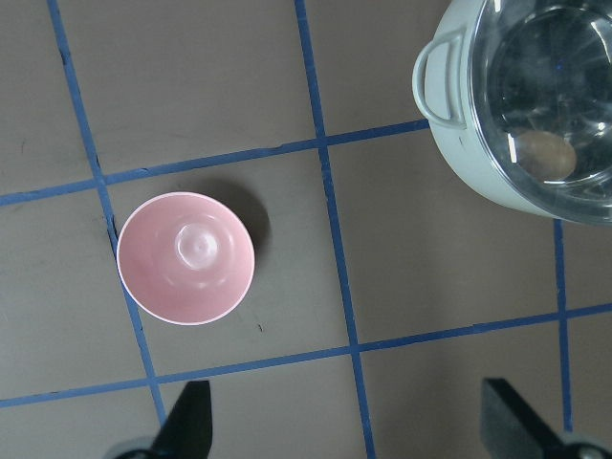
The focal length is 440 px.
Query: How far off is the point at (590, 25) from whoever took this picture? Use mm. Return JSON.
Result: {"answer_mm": 398}
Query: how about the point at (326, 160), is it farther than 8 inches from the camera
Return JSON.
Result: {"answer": true}
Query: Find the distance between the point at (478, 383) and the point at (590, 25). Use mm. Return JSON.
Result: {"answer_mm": 390}
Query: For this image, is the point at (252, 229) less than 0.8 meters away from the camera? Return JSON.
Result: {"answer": true}
